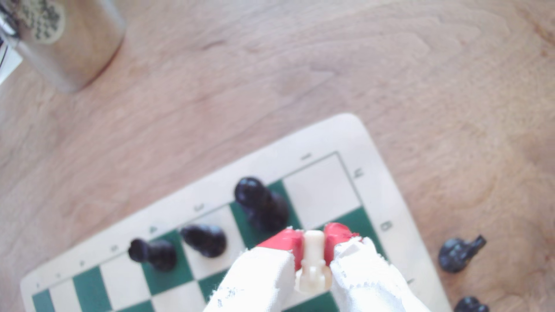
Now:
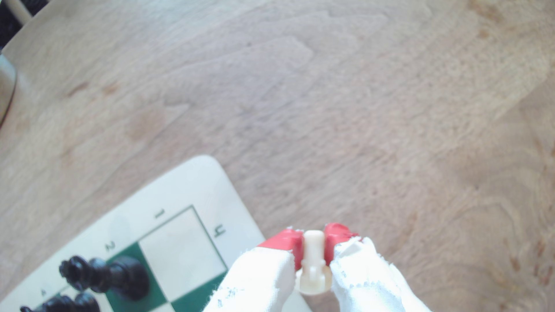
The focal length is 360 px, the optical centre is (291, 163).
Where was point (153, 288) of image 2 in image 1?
[291, 218]
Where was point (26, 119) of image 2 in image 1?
[146, 65]
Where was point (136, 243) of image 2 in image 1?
[280, 180]
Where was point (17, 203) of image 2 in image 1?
[131, 141]
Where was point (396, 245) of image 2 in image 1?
[482, 197]
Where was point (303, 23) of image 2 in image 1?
[420, 23]
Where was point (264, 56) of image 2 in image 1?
[392, 44]
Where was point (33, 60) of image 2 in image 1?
[148, 13]
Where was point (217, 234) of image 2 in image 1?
[356, 176]
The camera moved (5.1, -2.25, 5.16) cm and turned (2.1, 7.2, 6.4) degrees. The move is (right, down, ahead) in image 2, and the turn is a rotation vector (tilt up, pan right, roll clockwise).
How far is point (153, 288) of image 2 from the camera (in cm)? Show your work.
In image 1: (291, 218)
Lens distortion: too large to triangulate
Estimated depth ~ 16.3 cm
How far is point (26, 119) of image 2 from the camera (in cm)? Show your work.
In image 1: (146, 65)
Lens distortion: too large to triangulate
Estimated depth ~ 21.1 cm
